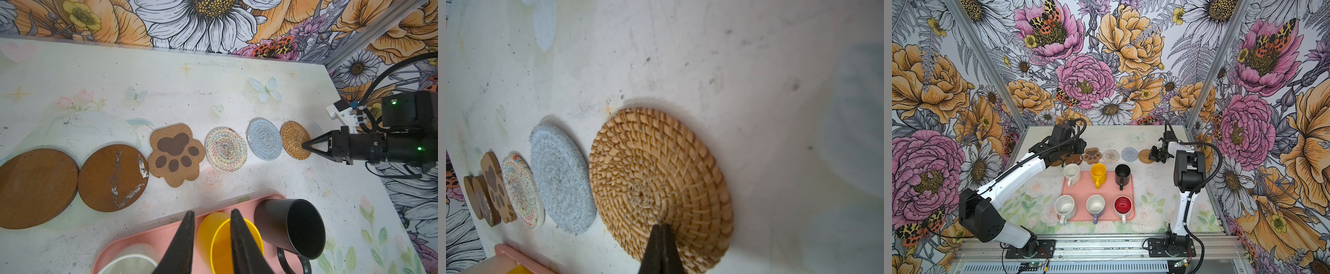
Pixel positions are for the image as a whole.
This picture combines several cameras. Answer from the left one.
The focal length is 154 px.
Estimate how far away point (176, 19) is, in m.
0.377
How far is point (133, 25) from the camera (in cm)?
36.7
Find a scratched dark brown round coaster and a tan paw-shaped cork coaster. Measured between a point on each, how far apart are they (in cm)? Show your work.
Scratched dark brown round coaster: at (111, 177), depth ≈ 27.1 cm
Tan paw-shaped cork coaster: at (176, 154), depth ≈ 32.4 cm
Offset in the image plane ≈ 10.6 cm
Depth offset = 32.4 - 27.1 = 5.3 cm
Straight-line distance = √(offset in the image plane² + depth offset²) = √(10.6² + 5.3²) = 11.9 cm
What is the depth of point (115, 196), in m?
0.264
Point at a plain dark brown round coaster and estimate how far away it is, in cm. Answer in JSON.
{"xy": [36, 187], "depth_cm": 23.8}
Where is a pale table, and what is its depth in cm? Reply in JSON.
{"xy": [213, 82], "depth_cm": 42.8}
